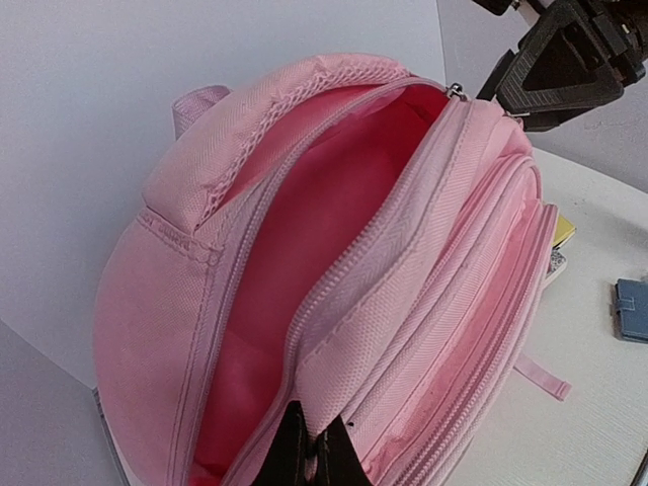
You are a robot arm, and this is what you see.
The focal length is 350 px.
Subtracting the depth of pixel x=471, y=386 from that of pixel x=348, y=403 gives -0.05 m.
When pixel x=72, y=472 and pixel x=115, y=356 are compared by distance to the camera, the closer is pixel x=115, y=356.
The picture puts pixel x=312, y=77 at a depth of 0.12 m.
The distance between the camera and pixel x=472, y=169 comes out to 0.11 m.
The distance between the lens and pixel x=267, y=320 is 0.12 m.
